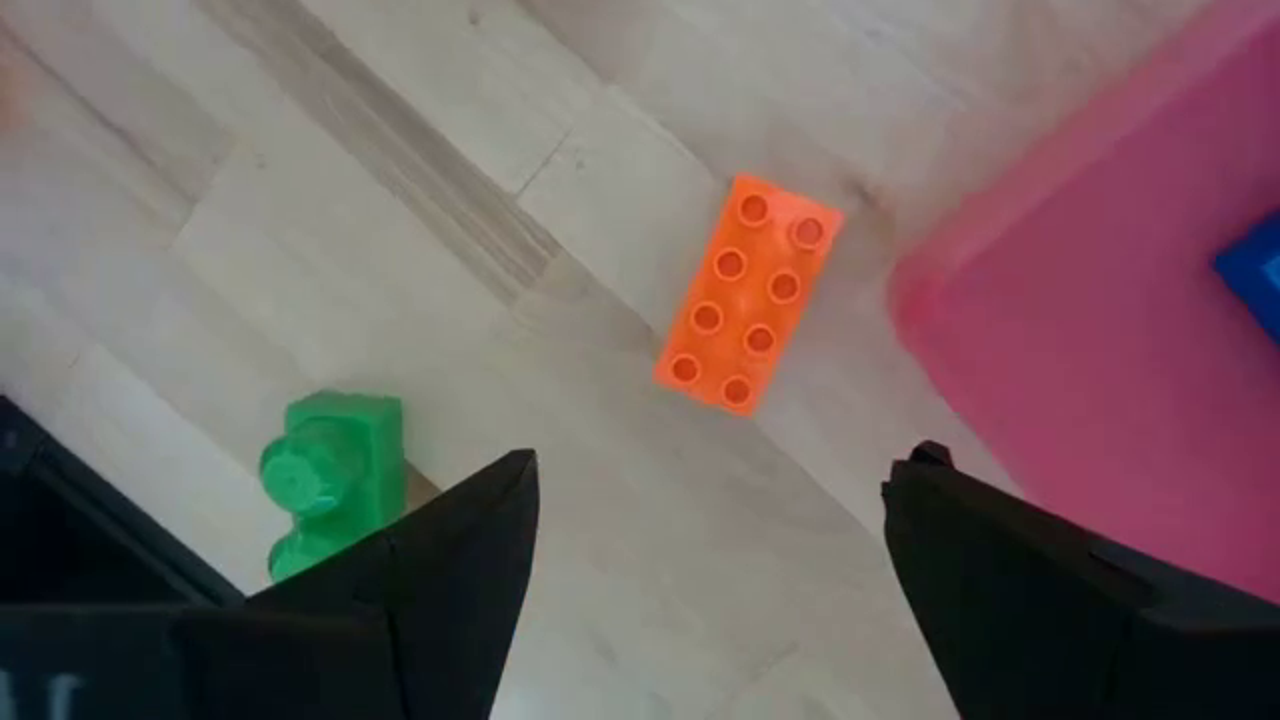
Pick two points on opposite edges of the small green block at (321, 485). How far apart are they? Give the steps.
Real size ≈ 4.3 cm
Edge pixels: (265, 489), (405, 480)
Apparent size = √((405 − 265)² + (489 − 480)²) = 140 px
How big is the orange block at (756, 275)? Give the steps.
Real size ≈ 6.2 cm
Edge pixels: (703, 400), (791, 194)
Apparent size = √((791 − 703)² + (400 − 194)²) = 224 px
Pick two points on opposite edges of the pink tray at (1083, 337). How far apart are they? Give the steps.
Real size ≈ 9.7 cm
Edge pixels: (891, 301), (1237, 301)
Apparent size = 1237 − 891 = 346 px
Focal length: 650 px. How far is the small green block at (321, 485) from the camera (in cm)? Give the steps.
Depth = focal length × real size ÷ apparent size = 650 × 4.3 ÷ 140 = 20.0 cm
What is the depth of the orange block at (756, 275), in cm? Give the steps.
Depth = focal length × real size ÷ apparent size = 650 × 6.2 ÷ 224 = 18.0 cm
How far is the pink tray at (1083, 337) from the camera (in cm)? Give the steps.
Depth = focal length × real size ÷ apparent size = 650 × 9.7 ÷ 346 = 18.2 cm
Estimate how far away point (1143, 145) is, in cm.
17.8
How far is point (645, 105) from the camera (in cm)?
19.0
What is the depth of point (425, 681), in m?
0.07
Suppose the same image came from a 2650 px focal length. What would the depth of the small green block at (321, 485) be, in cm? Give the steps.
Depth = focal length × real size ÷ apparent size = 2650 × 4.3 ÷ 140 = 81.4 cm
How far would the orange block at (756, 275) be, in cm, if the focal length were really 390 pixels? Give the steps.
Depth = focal length × real size ÷ apparent size = 390 × 6.2 ÷ 224 = 10.8 cm
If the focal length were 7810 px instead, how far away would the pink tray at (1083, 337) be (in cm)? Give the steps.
Depth = focal length × real size ÷ apparent size = 7810 × 9.7 ÷ 346 = 219.0 cm
